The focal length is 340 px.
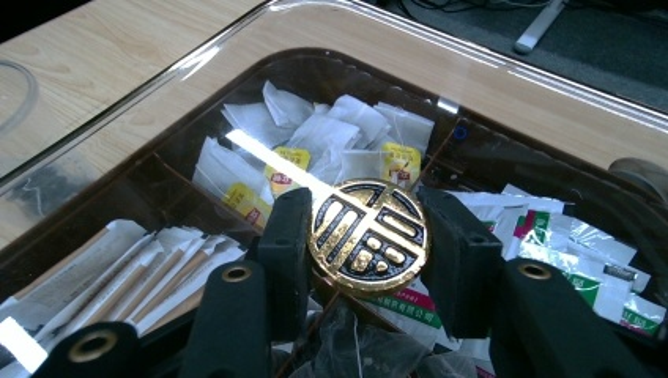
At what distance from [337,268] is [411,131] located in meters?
0.151

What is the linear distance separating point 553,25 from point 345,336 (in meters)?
1.853

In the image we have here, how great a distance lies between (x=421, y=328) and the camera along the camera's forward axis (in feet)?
0.482

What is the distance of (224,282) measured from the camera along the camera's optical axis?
64 millimetres

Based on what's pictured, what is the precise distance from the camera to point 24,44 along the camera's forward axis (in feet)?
1.085

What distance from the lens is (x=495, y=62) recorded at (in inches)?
12.76

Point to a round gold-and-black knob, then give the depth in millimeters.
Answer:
(366,237), 89 millimeters

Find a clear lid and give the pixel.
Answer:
(238, 48)

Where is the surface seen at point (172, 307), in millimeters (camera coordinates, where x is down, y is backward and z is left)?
(54, -155, 73)

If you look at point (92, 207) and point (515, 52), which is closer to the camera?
point (92, 207)

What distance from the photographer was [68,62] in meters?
0.317

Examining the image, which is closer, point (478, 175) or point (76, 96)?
point (478, 175)

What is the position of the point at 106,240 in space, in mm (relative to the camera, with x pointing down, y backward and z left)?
(25, -164, 109)

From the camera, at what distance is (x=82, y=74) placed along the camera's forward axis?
0.307 m

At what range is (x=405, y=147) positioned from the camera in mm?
218

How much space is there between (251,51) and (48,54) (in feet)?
0.633

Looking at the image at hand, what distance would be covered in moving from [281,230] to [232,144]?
0.465 ft

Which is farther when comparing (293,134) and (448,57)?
(448,57)

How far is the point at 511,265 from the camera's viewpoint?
69mm
